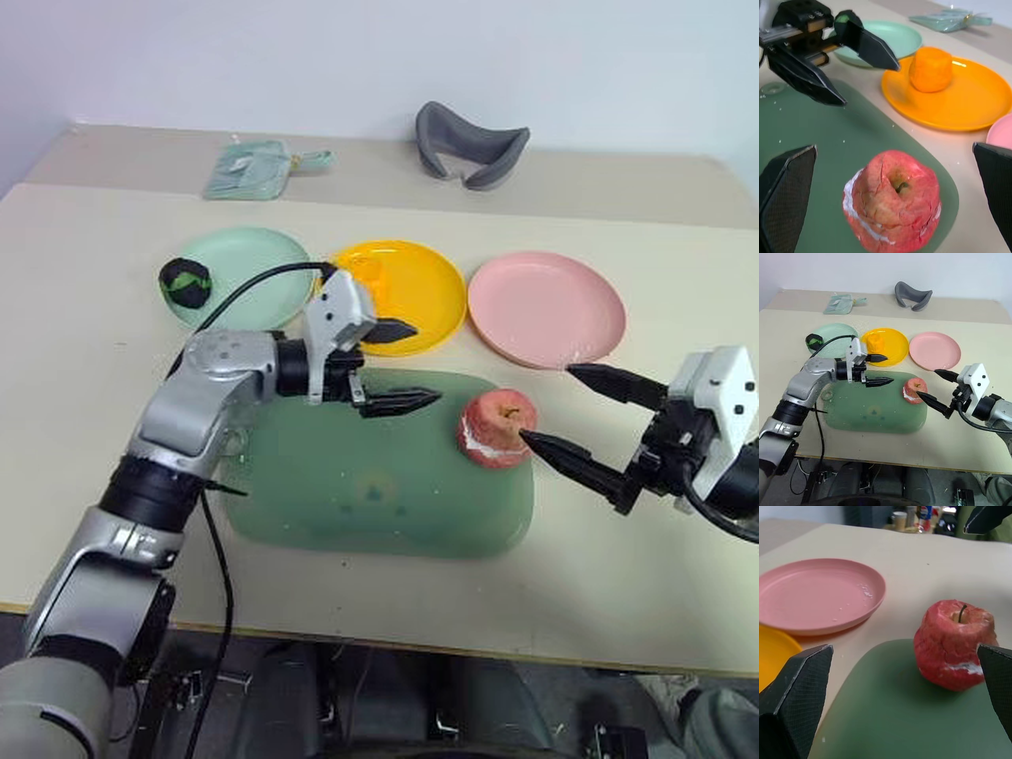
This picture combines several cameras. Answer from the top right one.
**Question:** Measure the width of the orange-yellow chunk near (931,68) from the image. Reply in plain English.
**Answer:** Maybe 0.066m.

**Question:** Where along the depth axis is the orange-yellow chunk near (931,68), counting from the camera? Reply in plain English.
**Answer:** It's about 0.334m away.

